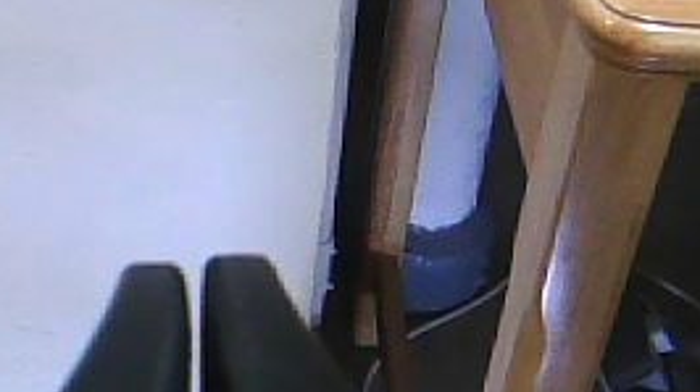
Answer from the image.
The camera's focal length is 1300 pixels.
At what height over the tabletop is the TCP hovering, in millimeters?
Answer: To bring its tips level with the tabletop, the hand must descend 182 mm.
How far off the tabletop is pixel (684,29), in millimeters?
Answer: Pixel (684,29) is 0 mm above the tabletop.
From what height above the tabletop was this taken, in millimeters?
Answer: The camera is 277 mm above the tabletop.
